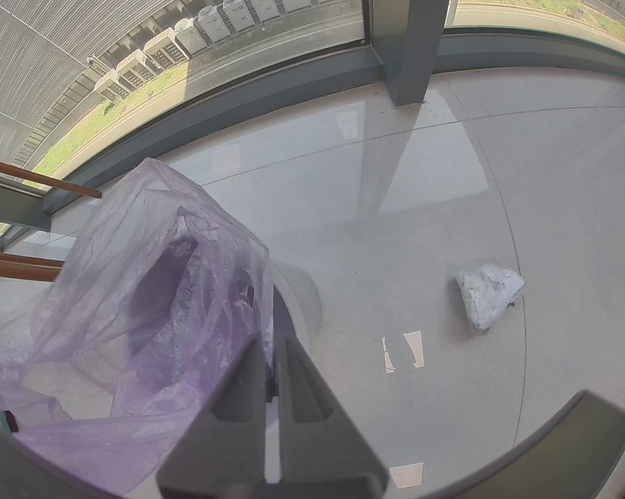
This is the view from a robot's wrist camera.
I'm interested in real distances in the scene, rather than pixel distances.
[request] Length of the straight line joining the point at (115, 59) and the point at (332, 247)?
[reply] 62.2 centimeters
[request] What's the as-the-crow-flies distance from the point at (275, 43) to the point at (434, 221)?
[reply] 48.3 centimeters
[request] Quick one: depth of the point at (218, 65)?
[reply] 38.0 centimeters
